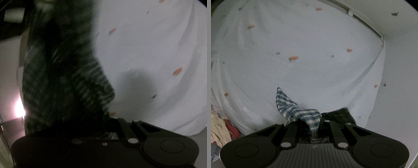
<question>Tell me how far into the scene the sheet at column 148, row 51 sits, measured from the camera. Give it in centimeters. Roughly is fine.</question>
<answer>approximately 49 centimeters</answer>
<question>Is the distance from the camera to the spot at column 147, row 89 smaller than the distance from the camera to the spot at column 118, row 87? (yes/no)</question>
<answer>yes</answer>
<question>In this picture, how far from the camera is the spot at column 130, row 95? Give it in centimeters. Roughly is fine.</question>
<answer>approximately 56 centimeters</answer>
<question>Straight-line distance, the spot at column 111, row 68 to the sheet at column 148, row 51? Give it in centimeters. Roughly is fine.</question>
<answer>approximately 26 centimeters</answer>
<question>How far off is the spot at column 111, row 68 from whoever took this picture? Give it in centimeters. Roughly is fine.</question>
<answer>approximately 61 centimeters</answer>
